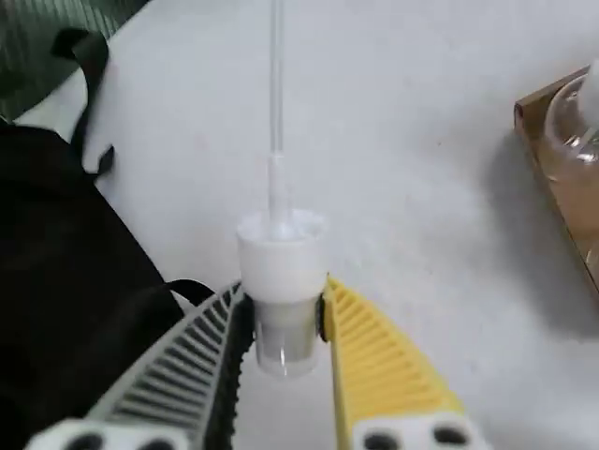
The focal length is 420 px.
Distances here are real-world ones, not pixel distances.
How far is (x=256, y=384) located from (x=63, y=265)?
21.0cm

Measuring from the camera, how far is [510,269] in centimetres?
29.2

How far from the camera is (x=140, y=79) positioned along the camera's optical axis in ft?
1.496

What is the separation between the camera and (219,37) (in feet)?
1.356

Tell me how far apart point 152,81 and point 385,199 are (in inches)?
11.17

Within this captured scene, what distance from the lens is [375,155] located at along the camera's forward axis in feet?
1.114

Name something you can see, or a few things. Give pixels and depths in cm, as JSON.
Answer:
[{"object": "black bag", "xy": [65, 272], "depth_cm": 39.1}]

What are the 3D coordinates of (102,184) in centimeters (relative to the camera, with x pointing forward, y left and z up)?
(46.9, 22.0, 4.5)

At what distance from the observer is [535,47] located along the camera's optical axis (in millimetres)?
297

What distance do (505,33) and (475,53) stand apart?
0.92 inches

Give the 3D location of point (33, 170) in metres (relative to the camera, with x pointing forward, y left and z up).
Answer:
(0.411, 0.259, 0.053)

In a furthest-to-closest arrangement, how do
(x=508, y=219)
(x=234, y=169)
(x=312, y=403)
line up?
(x=234, y=169), (x=312, y=403), (x=508, y=219)

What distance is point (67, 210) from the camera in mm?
423

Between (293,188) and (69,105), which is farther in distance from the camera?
(69,105)

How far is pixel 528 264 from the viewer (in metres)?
0.288

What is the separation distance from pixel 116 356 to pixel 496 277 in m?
0.300

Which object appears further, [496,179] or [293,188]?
[293,188]

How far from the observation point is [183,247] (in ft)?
1.360
